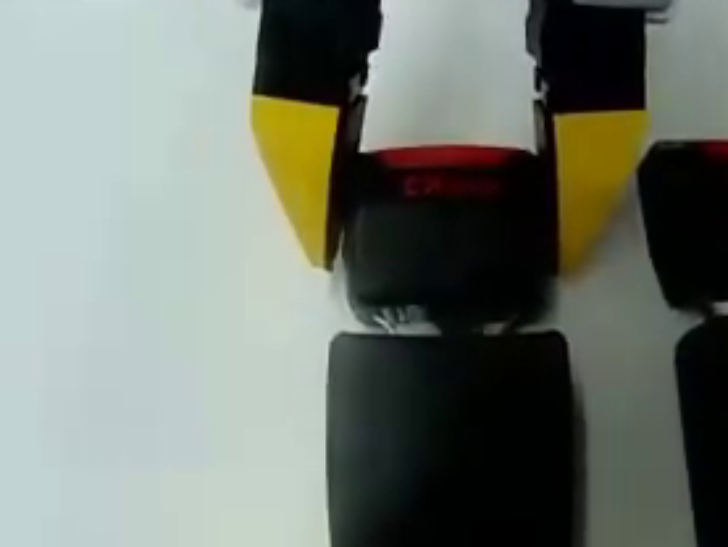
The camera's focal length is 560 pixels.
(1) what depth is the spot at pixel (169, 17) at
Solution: 220 millimetres
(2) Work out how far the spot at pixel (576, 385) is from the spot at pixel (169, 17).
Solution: 219 millimetres
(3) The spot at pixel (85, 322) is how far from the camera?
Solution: 161 millimetres
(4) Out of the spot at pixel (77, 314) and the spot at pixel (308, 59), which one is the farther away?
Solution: the spot at pixel (77, 314)
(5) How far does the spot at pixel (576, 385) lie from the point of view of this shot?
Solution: 133 millimetres
